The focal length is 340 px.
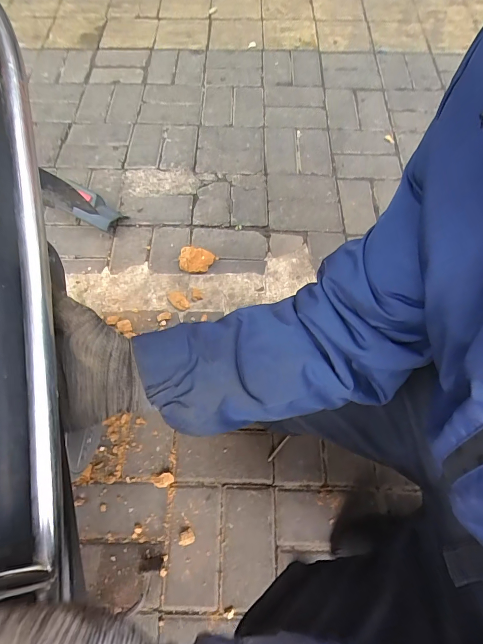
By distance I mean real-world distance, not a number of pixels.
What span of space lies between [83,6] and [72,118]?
2.484 feet

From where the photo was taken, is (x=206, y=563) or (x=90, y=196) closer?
(x=206, y=563)

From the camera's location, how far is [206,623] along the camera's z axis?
0.589m

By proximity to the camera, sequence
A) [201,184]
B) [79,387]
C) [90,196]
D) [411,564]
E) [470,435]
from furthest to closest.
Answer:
1. [201,184]
2. [90,196]
3. [411,564]
4. [79,387]
5. [470,435]

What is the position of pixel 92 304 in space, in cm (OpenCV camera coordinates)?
(-36.1, -4.3, 81.2)

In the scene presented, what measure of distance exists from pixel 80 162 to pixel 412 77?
1202mm

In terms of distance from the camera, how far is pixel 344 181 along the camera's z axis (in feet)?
3.321

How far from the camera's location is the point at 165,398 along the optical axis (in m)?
0.299

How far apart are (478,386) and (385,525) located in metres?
0.574

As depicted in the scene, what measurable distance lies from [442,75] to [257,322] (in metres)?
1.543

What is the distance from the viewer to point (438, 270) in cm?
20.8

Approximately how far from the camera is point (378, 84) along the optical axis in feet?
4.062

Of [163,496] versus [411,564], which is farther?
[163,496]

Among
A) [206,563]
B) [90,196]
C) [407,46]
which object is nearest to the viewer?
[206,563]

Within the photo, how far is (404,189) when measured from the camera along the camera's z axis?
260 millimetres

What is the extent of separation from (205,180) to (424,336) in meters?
0.852

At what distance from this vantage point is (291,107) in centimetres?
116.8

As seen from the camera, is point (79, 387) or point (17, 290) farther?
point (79, 387)

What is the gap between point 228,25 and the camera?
1.484 meters

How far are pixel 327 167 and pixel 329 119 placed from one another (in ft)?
0.735

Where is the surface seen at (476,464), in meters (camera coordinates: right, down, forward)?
(0.129, 0.078, 0.190)

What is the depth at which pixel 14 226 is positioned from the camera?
0.246 m

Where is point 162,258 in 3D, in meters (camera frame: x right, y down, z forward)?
(-0.203, -0.162, 0.857)
